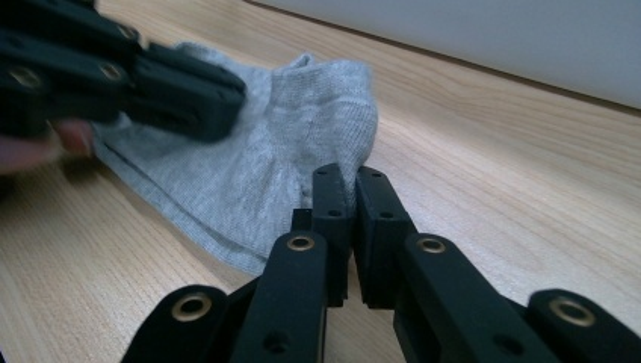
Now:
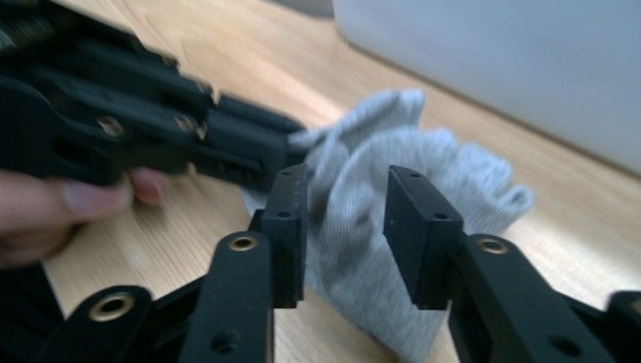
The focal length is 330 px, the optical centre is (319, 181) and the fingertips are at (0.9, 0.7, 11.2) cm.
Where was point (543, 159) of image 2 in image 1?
[401, 64]
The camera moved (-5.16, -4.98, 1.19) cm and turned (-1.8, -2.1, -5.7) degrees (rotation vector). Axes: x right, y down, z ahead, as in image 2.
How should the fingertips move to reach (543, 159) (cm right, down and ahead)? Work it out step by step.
Match in image 1: (401, 64)
Lens distortion: small
With the camera's turn undone = (401, 64) rotated by (1.8, 2.1, 5.7) degrees = (427, 60)
Disparity in x = 427 − 543 = -116 px
Pixels from centre = 427 − 319 = 108 px
Depth = (focal length × move right − pixels from centre × move ahead) / disparity = (330 × (-5.16) − 108 × 1.19) / (-116) = (-1702.8 − 128.52) / (-116) = -1831.32 / (-116) = 15.8 cm
Right of the camera = (x − centre x) × depth / focal length = (543 − 319) × 15.8 / 330 = 10.7 cm
Down from the camera = (y − centre y) × depth / focal length = (159 − 181) × 15.8 / 330 = -1.1 cm
From the fingertips = (right, down, depth) − fingertips = (10.7, -1.1, 15.8) − (0.9, 0.7, 11.2) = (9.8, -1.8, 4.6) cm
Would the fingertips close on that exact spot? no
